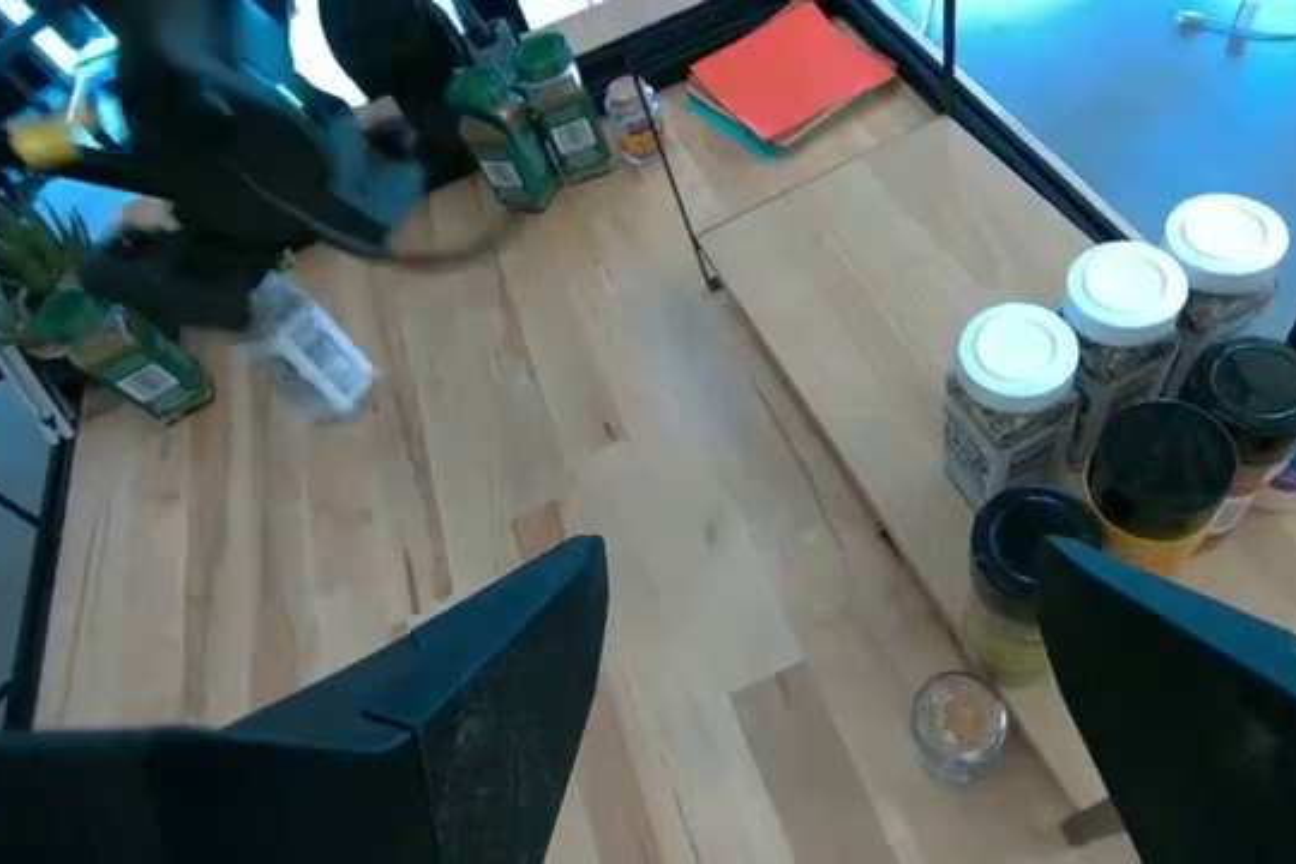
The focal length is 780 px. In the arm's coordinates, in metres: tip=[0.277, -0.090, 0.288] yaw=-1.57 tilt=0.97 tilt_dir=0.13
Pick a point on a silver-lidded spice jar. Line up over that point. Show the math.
Silver-lidded spice jar: pixel (1225, 231)
Where the gripper would land: (896, 835)
Gap right in the picture ≈ 0.155 m
Gap up in the picture ≈ 0.194 m
Picture right, in the arm's axes = (cos(yaw), sin(yaw)) = (cos(-1.57), sin(-1.57)) = (0.001, -1.000)
Picture up, in the arm's axes = (-sin(yaw), cos(yaw)) = (1.000, 0.001)
Move = gap right × picture right + gap up × picture up = 0.155 × (0.001, -1.000) + 0.194 × (1.000, 0.001) = (0.194, -0.155) m
Goal = tip + move = (0.277, -0.090) + (0.194, -0.155) = (0.471, -0.245) m
Length of the move = √(0.194² + (-0.155)²) = 0.248 m
Lined up to begin with (within 0.02 m)? 0.248 ≥ 0.02, so no
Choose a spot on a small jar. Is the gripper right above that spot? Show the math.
Small jar: pixel (1011, 399)
Where the gripper would land: (896, 835)
Gap right in the picture ≈ 0.060 m
Gap up in the picture ≈ 0.128 m
Picture right, in the arm's axes = (cos(yaw), sin(yaw)) = (cos(-1.57), sin(-1.57)) = (0.001, -1.000)
Picture up, in the arm's axes = (-sin(yaw), cos(yaw)) = (1.000, 0.001)
Move = gap right × picture right + gap up × picture up = 0.060 × (0.001, -1.000) + 0.128 × (1.000, 0.001) = (0.128, -0.060) m
Goal = tip + move = (0.277, -0.090) + (0.128, -0.060) = (0.405, -0.150) m
Length of the move = √(0.128² + (-0.060)²) = 0.141 m
Lined up (within 0.02 m)? 0.141 ≥ 0.02, so no
